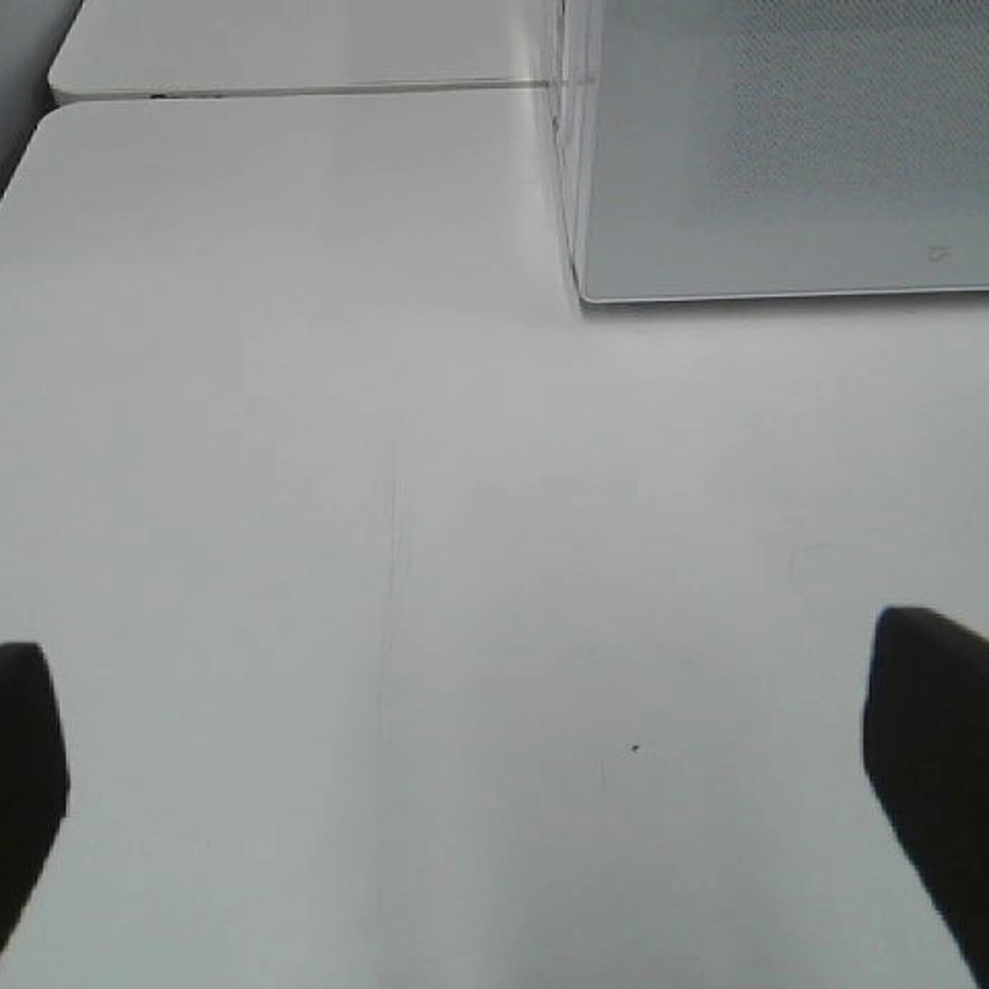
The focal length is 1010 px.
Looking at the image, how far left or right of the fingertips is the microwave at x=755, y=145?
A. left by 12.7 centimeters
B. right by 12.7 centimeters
B
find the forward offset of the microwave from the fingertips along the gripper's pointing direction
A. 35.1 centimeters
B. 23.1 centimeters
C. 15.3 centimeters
A
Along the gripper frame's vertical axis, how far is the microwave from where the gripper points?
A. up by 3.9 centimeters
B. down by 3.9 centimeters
A
